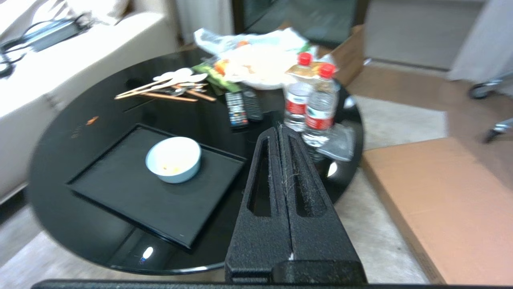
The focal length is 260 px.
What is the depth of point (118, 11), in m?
1.40
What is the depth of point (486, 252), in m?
0.83
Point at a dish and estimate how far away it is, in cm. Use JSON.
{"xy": [174, 159], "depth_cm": 63.6}
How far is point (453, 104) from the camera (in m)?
1.55
